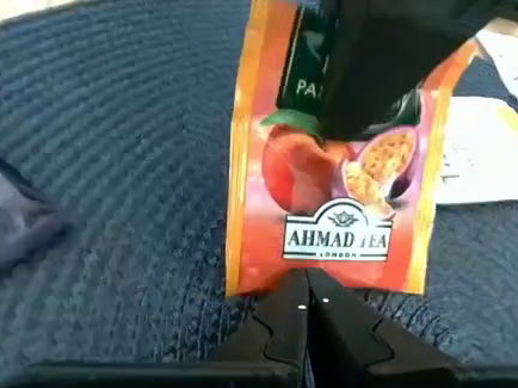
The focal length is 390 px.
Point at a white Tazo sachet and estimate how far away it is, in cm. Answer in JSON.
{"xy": [500, 167], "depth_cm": 17.0}
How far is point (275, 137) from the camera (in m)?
0.10
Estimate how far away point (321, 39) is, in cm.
9.2
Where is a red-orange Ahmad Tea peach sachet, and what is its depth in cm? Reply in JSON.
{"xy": [333, 208], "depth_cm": 10.8}
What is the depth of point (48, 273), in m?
0.10
